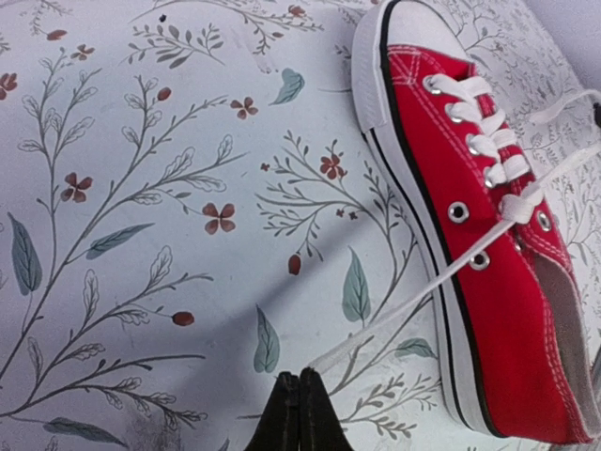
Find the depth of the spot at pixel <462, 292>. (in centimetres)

11.8

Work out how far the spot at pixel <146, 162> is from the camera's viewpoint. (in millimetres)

121

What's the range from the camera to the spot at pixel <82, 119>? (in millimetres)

115

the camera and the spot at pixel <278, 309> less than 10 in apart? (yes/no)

yes

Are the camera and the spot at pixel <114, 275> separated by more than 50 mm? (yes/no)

yes

